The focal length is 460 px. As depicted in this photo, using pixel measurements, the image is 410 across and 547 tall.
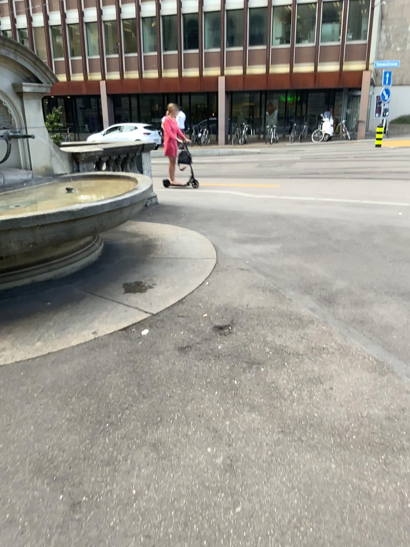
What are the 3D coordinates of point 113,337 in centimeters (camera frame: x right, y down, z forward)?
(-65, 50, 326)

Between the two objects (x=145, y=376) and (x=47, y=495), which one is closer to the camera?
(x=47, y=495)

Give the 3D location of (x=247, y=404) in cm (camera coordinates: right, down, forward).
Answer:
(24, 74, 250)

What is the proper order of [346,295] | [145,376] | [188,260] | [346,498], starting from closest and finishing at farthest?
[346,498] → [145,376] → [346,295] → [188,260]

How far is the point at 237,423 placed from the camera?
234 cm

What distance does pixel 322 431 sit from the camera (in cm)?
226

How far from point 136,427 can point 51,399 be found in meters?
0.56

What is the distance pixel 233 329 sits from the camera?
338 centimetres

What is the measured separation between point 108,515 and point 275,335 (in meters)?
1.78

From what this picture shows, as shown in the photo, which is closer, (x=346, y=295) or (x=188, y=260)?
(x=346, y=295)

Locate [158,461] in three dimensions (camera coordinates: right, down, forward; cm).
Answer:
(-21, 89, 209)

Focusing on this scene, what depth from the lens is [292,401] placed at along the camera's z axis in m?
2.51

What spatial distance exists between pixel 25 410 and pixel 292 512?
1.47 metres

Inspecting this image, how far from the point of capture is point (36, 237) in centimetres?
361

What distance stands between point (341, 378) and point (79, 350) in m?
1.70

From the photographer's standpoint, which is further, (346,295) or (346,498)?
(346,295)

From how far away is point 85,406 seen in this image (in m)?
2.49

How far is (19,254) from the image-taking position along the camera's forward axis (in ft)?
12.6

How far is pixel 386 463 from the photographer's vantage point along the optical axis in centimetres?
206

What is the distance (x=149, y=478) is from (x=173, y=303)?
193cm

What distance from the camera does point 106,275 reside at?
14.5ft

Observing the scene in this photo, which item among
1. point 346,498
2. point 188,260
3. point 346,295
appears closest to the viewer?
point 346,498

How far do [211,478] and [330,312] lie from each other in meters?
1.99
